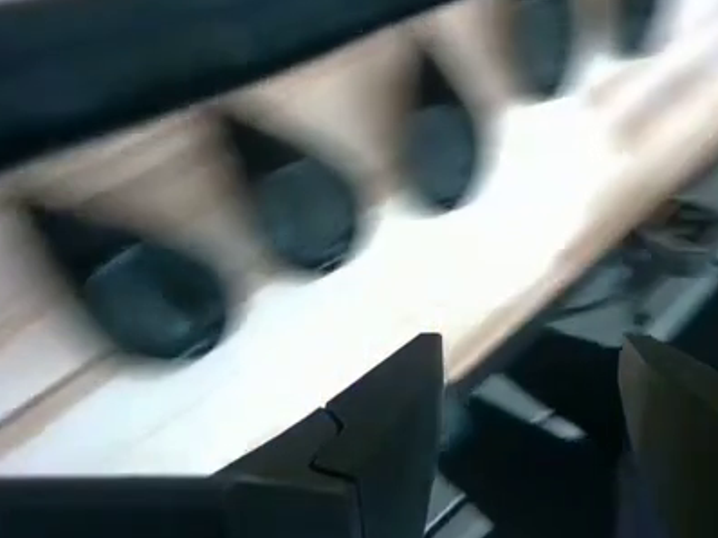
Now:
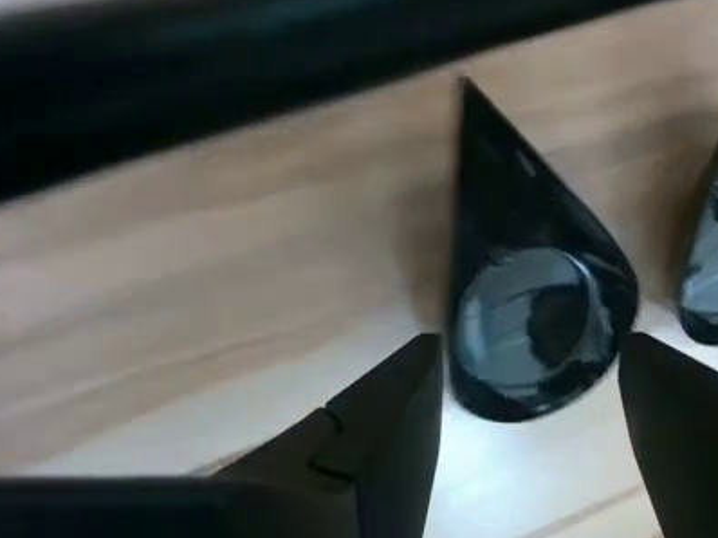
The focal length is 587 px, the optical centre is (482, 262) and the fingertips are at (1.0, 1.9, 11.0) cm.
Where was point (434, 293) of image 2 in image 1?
[70, 295]
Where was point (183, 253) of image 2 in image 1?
out of view
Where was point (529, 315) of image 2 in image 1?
[155, 292]
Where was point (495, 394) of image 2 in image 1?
[158, 344]
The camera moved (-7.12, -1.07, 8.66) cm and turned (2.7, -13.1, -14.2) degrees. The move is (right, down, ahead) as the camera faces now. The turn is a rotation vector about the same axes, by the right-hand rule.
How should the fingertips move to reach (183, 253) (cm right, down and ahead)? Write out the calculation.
In image 1: out of view, so can't triangulate
Depth ≈ 11.2 cm
Right of the camera = (x - centre x) * depth / focal length = (183 - 482) * 11.2 / 587 = -5.7 cm
Down from the camera = (y - centre y) * depth / focal length = (253 - 262) * 11.2 / 587 = -0.2 cm
Offset = (right, down, depth) - fingertips = (-5.7, -0.2, 11.2) - (1.0, 1.9, 11.0) = (-6.7, -2.1, 0.2) cm
Between the fingers? no
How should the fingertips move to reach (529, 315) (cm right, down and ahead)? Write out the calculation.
In image 1: (155, 292)
Lens distortion: small
With the camera's turn undone = (155, 292) rotated by (-2.7, 13.1, 14.2) degrees = (311, 257)
Parallax in x = 311 - 529 = -218 px
Pixels from centre = 311 - 482 = -171 px
Depth = (focal length * move right - pixels from centre * move ahead) / parallax = (587 * (-7.12) - (-171) * 8.66) / (-218) = (-4179.44 - (-1480.86)) / (-218) = -2698.58 / (-218) = 12.4 cm
Right of the camera = (x - centre x) * depth / focal length = (529 - 482) * 12.4 / 587 = 1.0 cm
Down from the camera = (y - centre y) * depth / focal length = (315 - 262) * 12.4 / 587 = 1.1 cm
Offset = (right, down, depth) - fingertips = (1.0, 1.1, 12.4) - (1.0, 1.9, 11.0) = (0.0, -0.8, 1.4) cm
Between the fingers? no
